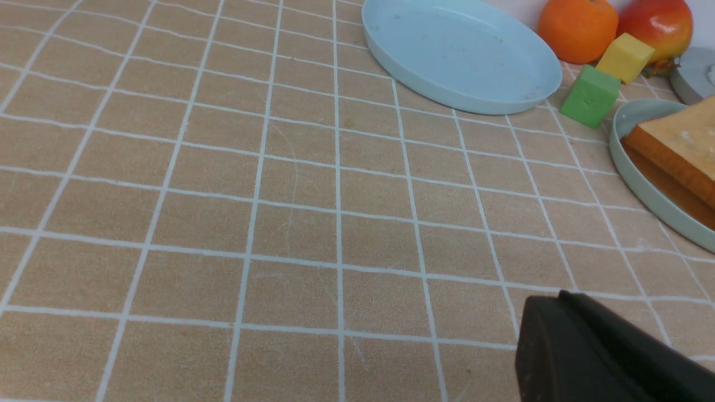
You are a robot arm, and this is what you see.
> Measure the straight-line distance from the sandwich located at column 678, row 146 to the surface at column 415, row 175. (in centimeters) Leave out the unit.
20.0
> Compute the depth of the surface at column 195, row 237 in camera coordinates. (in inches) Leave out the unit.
10.1
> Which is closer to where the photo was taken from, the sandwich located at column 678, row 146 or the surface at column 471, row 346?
surface at column 471, row 346
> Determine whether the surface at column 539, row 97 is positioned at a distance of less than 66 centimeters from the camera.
Yes.
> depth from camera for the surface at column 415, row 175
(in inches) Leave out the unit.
13.2
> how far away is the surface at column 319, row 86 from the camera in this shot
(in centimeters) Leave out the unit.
37.9
